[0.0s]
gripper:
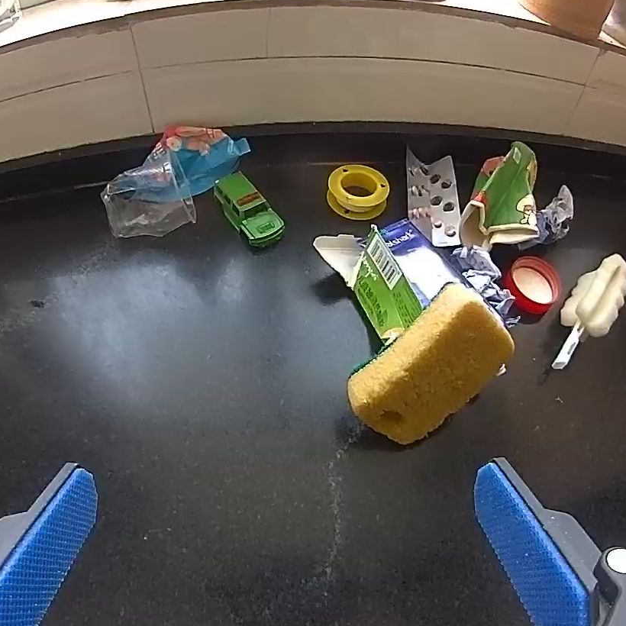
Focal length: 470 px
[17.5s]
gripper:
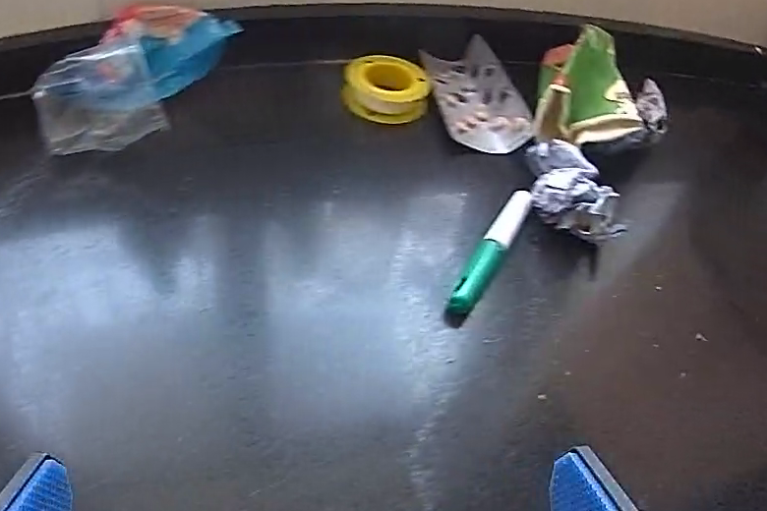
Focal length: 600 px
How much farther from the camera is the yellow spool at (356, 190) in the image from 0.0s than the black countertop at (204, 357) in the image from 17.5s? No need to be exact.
6 inches
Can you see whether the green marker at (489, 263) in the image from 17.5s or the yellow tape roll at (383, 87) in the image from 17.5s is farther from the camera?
The yellow tape roll
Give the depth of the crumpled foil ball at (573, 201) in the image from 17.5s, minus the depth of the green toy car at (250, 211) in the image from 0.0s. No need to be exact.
-3 inches
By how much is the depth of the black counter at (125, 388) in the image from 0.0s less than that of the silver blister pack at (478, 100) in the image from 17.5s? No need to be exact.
3 inches
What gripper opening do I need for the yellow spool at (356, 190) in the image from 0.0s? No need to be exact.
Approximately 2 inches
